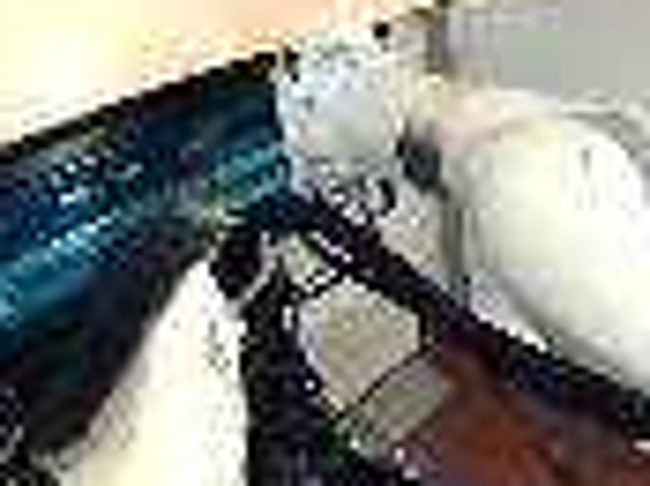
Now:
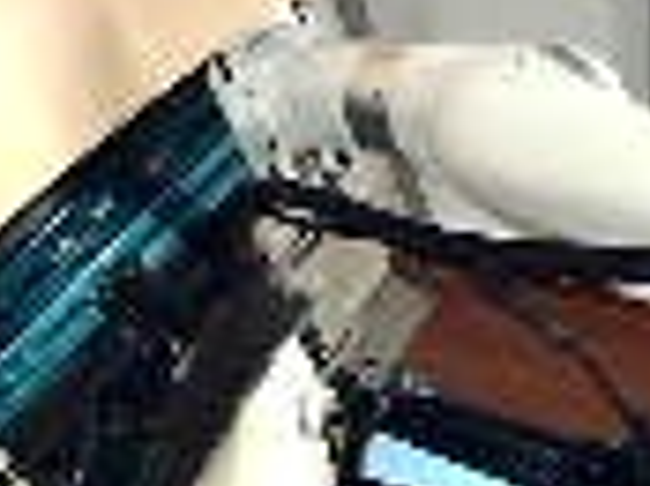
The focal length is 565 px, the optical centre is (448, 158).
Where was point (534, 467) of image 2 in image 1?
out of view
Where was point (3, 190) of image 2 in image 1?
[28, 109]
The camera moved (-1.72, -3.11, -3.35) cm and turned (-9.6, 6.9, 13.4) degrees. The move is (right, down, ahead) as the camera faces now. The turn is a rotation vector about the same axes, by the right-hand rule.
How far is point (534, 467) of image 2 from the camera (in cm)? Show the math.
Match in image 1: out of view, so can't triangulate
Estimated depth ≈ 74.2 cm
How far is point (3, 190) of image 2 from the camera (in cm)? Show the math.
Match in image 1: (28, 109)
Lens distortion: too large to triangulate
Estimated depth ≈ 28.3 cm
